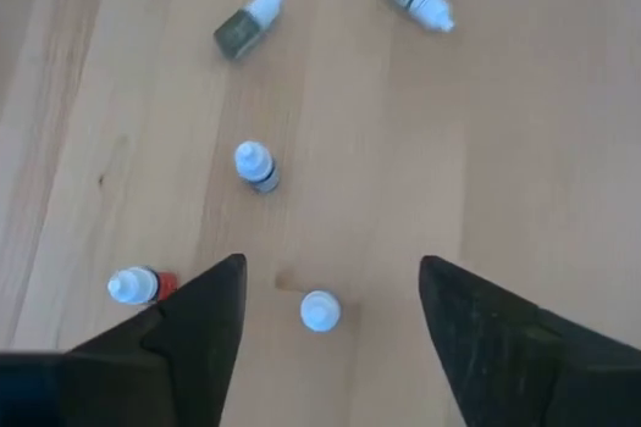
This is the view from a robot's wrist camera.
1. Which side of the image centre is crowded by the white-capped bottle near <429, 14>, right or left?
Right
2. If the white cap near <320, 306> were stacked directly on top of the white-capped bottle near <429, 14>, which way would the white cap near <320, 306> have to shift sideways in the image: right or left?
Right
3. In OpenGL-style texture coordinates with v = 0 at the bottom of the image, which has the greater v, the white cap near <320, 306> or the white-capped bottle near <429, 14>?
The white-capped bottle
